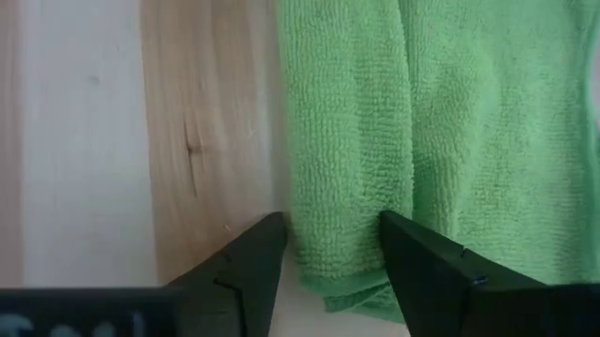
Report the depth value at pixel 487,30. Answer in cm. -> 13.9 cm.
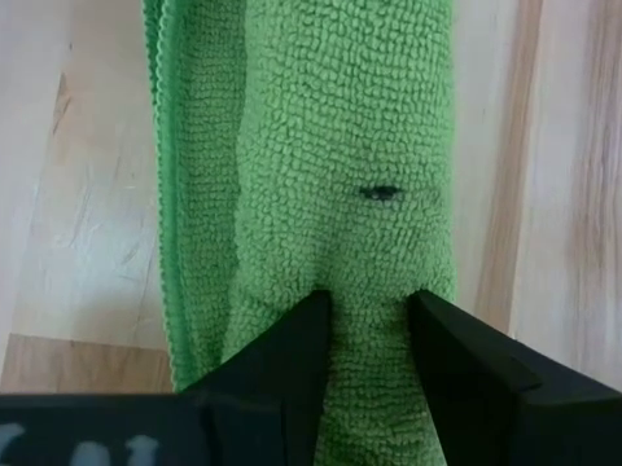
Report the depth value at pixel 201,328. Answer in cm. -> 10.6 cm.
